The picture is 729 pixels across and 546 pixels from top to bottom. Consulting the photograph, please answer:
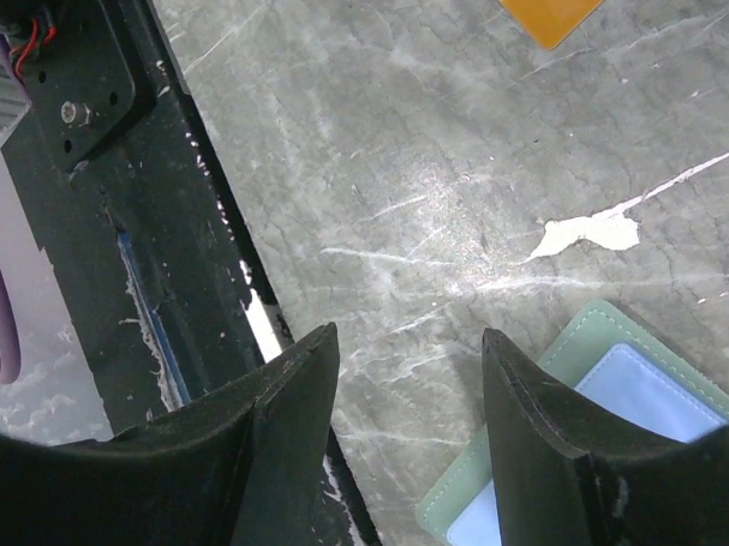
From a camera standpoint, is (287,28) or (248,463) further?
(287,28)

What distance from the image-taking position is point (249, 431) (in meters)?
0.080

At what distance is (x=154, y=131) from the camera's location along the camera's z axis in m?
0.252

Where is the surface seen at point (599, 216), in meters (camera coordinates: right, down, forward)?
(0.072, -0.017, 0.151)

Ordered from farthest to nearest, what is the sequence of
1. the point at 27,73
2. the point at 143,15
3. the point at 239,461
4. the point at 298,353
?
the point at 27,73 > the point at 143,15 > the point at 298,353 > the point at 239,461

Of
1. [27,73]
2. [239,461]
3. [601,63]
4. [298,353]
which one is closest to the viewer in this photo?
[239,461]

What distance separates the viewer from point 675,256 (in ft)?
0.460

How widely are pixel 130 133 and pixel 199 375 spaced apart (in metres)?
0.119

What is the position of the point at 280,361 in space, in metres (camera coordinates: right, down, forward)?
(-0.018, 0.020, 0.118)

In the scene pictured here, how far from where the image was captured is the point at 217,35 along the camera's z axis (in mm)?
231

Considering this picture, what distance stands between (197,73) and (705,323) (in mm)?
222

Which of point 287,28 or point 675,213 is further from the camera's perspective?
point 287,28

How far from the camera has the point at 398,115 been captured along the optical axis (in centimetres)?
18.6

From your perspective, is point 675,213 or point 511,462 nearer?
point 511,462

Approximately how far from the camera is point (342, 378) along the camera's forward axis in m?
0.206

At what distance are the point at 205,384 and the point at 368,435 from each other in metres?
0.085

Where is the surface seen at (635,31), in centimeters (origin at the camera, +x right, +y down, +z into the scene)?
(7.9, -7.0, 14.3)

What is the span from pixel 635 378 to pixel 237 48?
199 millimetres

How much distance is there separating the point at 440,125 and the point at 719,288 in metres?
0.101

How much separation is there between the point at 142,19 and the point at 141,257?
0.110m

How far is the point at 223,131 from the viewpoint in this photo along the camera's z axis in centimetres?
23.2

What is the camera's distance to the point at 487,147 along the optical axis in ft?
0.555

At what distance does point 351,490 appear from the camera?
0.207 meters
